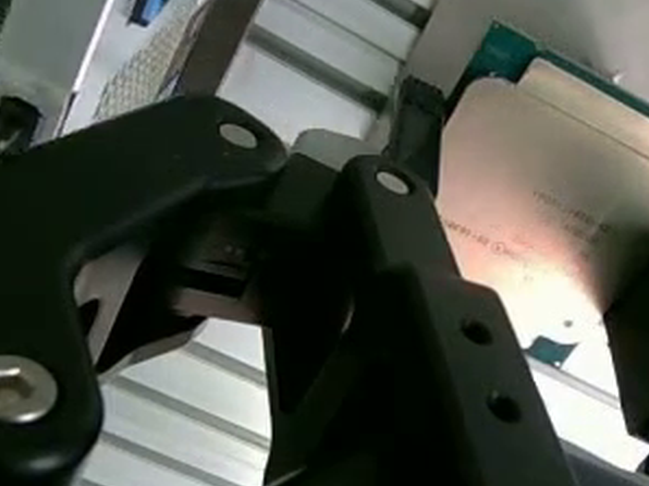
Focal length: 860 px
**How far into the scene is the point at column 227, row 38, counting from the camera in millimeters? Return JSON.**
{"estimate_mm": 335}

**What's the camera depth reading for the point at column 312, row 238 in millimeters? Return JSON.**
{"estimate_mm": 108}

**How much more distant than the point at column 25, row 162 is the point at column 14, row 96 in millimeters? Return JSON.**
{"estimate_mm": 96}

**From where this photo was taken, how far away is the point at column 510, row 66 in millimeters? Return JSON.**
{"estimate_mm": 137}

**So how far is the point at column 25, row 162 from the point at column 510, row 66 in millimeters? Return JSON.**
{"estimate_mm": 77}

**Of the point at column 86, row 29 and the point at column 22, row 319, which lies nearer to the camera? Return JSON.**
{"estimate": "point at column 22, row 319"}

